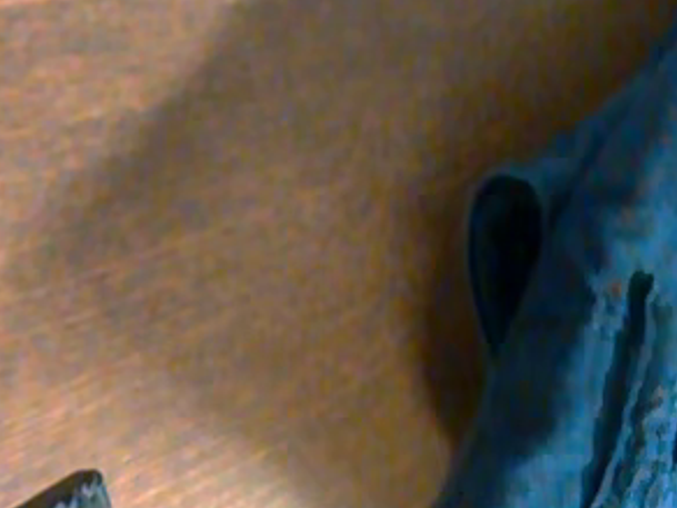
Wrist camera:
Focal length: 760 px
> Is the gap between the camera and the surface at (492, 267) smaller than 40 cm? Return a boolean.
True
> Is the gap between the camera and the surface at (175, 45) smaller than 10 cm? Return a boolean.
False
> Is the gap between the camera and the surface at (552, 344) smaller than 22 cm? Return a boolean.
True
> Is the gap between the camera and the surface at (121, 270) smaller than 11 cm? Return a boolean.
False
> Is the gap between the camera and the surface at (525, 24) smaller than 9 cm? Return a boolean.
False
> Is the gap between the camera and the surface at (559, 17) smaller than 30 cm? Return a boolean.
True
